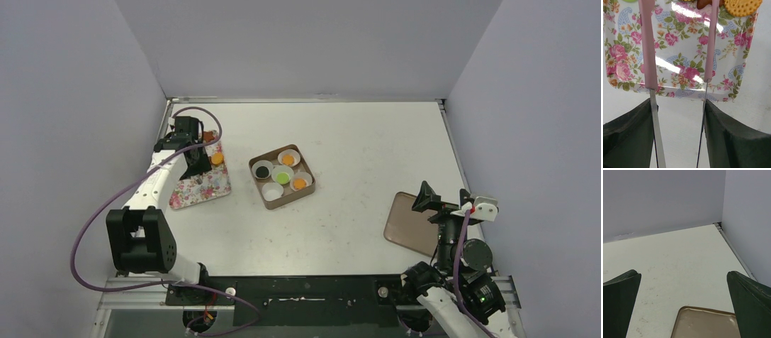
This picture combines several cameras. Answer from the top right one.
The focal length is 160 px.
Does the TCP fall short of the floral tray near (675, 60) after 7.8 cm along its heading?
Yes
